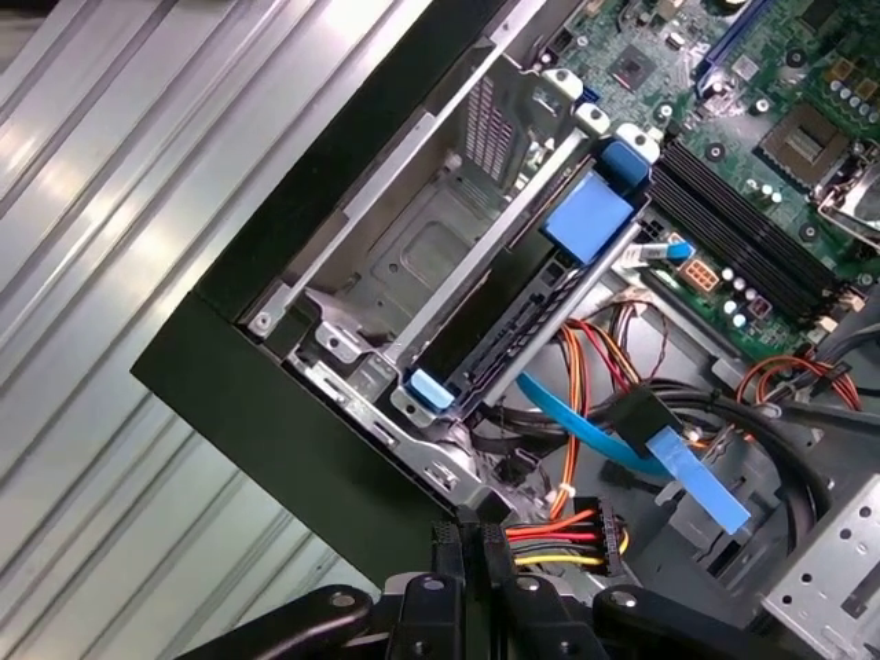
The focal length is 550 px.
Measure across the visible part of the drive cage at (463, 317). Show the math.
Real size ~ 13.9 cm
Opposite edges: (367, 432), (627, 124)
Size in pixels = sqrt((627 - 367)**2 + (432 - 124)**2) = 403 px
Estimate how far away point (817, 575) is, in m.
0.184
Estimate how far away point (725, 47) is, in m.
0.318
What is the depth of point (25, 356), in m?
0.358
